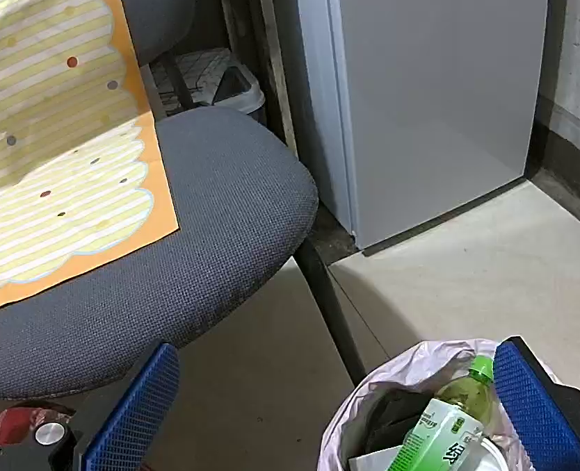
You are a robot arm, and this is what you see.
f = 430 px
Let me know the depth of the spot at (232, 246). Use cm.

~32.5 centimetres

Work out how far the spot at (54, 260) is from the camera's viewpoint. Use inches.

~14.1 inches

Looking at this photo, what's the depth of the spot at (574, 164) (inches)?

~35.1 inches

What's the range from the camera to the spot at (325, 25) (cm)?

~63.5 centimetres

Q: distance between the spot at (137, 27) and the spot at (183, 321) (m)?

~0.417 metres

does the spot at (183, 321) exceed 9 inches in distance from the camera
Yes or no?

yes

